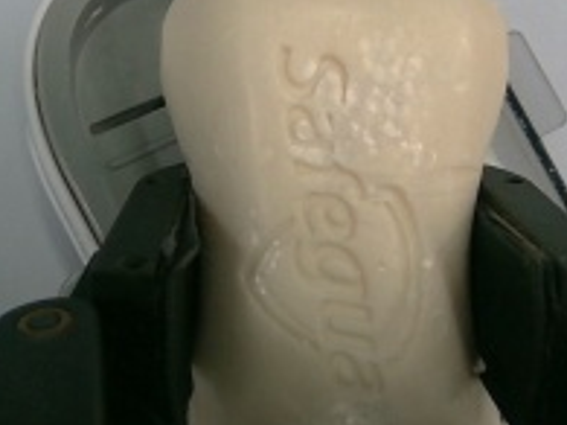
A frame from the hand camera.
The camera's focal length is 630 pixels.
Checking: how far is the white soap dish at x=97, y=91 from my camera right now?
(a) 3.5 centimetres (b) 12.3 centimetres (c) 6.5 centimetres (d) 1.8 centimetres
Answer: (b) 12.3 centimetres
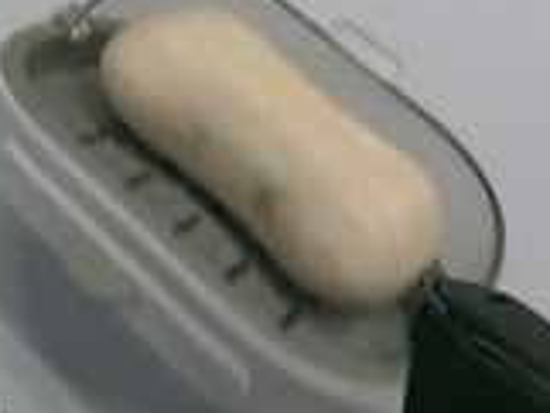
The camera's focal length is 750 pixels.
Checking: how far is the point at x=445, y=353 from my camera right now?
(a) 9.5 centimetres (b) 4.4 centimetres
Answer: (a) 9.5 centimetres
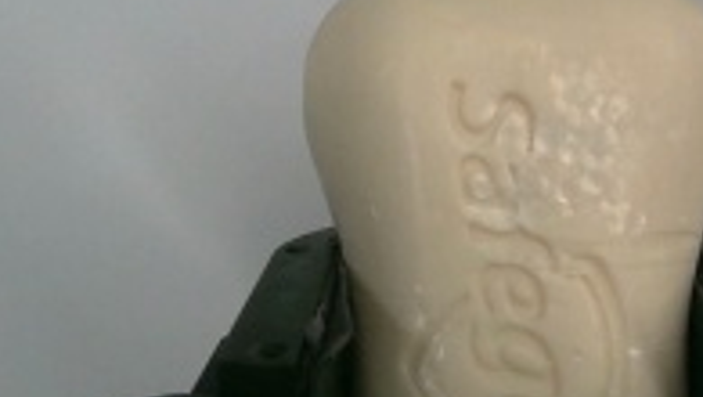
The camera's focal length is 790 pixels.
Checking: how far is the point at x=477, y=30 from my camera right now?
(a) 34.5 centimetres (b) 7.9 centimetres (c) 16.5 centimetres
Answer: (b) 7.9 centimetres
